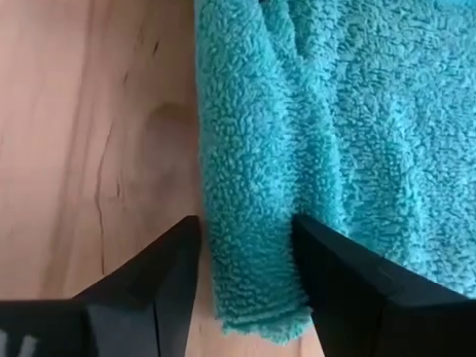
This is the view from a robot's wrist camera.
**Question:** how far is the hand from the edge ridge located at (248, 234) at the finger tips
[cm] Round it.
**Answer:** 1 centimeter.

